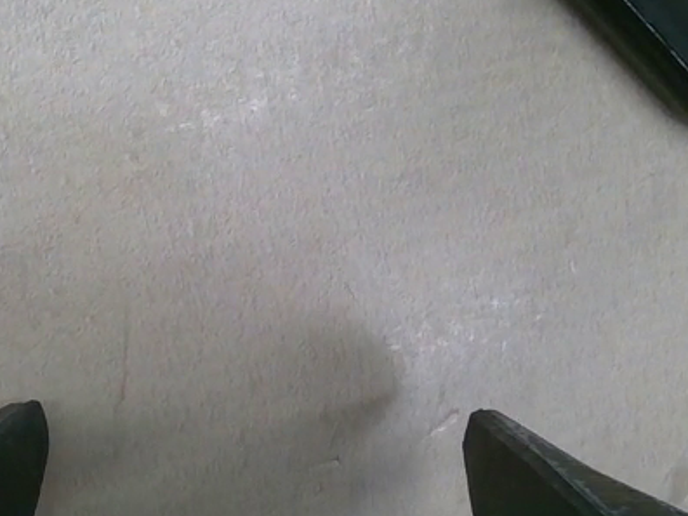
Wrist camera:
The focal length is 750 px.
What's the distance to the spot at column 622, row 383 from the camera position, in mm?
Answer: 191 mm, roughly.
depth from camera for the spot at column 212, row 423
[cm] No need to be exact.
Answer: About 16 cm.
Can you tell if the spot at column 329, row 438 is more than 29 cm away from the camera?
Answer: no
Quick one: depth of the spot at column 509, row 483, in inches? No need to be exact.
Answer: The depth is 5 in.
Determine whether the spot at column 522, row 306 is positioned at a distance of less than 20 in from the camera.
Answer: yes
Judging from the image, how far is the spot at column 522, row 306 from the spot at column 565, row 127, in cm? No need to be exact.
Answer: 4 cm
